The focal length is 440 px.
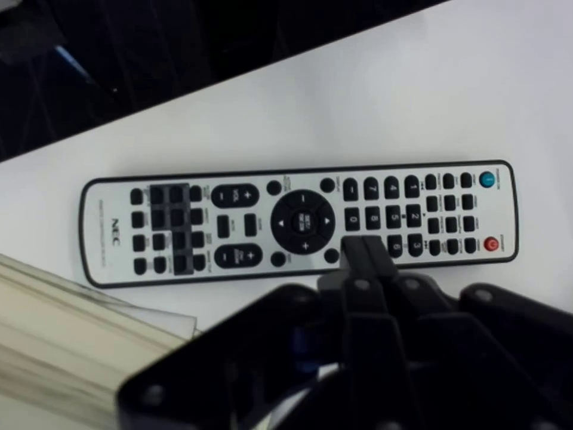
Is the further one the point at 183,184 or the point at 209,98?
the point at 209,98

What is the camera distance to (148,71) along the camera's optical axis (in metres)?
0.918

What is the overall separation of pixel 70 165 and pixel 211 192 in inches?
2.84

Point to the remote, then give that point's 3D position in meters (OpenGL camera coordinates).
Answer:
[264,224], at (-0.010, -0.004, -0.202)

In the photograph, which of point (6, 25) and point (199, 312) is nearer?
point (6, 25)

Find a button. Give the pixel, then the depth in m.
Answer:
(373, 217), 0.210 m

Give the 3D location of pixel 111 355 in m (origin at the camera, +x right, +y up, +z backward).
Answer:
(-0.080, -0.065, -0.200)

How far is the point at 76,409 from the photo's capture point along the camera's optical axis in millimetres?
186

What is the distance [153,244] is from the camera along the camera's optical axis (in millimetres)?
195

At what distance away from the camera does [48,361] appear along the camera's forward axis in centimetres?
19.4

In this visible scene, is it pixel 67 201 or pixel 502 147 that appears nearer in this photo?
pixel 67 201

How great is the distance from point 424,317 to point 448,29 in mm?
190

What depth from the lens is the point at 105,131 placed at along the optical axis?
0.212 metres

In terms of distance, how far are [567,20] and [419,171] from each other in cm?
13.1

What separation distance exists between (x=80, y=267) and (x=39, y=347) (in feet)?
0.127

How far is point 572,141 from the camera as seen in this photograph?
0.810 ft

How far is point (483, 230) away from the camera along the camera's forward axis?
21.8 cm

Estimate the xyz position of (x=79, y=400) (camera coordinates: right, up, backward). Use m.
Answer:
(-0.090, -0.080, -0.188)

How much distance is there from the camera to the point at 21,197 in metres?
0.205
